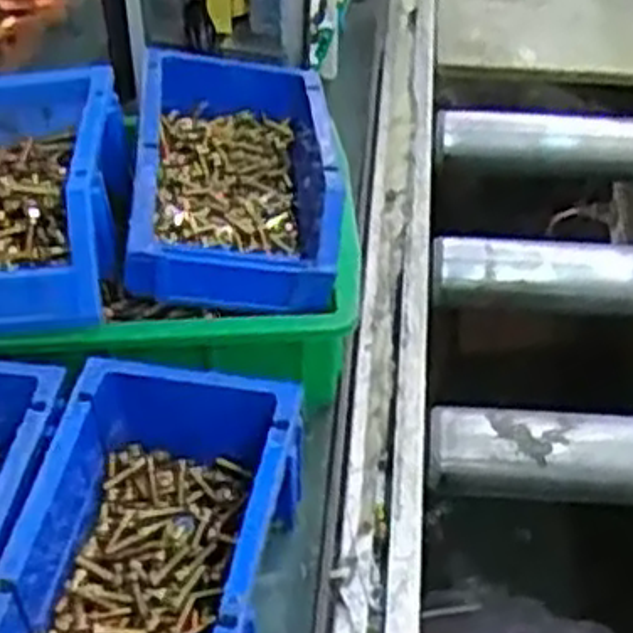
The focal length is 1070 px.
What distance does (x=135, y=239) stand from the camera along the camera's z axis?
496mm

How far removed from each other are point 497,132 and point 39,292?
0.427m

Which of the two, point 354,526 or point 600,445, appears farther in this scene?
point 600,445

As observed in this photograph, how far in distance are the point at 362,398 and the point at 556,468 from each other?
114 millimetres

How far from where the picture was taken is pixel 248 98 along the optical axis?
0.596 m

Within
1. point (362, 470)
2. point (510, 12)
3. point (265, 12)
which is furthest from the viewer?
point (510, 12)

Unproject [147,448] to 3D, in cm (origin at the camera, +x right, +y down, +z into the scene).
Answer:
(-8.0, 6.2, 50.9)

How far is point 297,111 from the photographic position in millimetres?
598

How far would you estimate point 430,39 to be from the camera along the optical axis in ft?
2.797

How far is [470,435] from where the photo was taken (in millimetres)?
595

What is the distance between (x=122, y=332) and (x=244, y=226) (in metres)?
0.086

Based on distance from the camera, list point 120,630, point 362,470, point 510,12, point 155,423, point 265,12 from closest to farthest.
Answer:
1. point 120,630
2. point 155,423
3. point 362,470
4. point 265,12
5. point 510,12

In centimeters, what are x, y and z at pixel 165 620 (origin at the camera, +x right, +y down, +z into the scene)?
(-6.4, 13.0, 46.4)

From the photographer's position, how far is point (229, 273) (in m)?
0.501

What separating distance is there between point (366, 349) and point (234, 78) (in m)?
0.170

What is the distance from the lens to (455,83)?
84.1 centimetres

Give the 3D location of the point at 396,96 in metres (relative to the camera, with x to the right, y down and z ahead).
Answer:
(0.059, -0.162, 0.785)

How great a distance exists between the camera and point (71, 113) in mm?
575

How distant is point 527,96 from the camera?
833 millimetres

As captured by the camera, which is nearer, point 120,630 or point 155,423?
point 120,630

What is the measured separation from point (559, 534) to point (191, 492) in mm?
1013

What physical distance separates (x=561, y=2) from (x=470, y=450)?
473 millimetres

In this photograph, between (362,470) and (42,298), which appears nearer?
(42,298)
